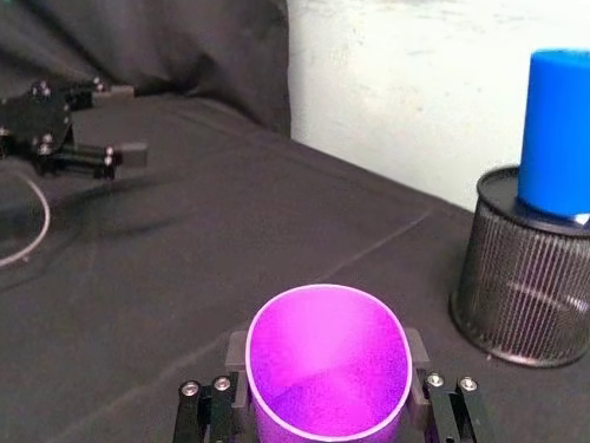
Question: When you look at this photo, can you tell me which of the two, point column 315, row 312 or point column 556, row 102, is positioned farther away from the camera that took it?
Answer: The farther one is point column 556, row 102.

Question: When you look at this photo, can you tell me which of the two, point column 102, row 122 or point column 566, row 41, is positioned farther away from the camera that took it?
Answer: The farther one is point column 102, row 122.

Question: When you look at this photo, can you tell me which of the two, point column 558, row 441 or point column 385, row 282, is positioned farther away from the camera that took it?
Answer: The farther one is point column 385, row 282.

